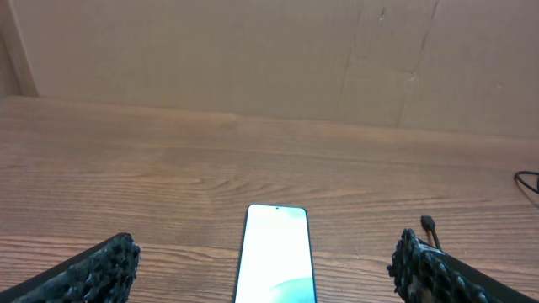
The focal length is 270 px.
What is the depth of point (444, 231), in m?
0.348
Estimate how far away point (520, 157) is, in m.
0.549
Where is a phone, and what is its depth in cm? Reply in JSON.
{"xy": [275, 270], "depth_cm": 26.9}
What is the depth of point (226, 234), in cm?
31.5
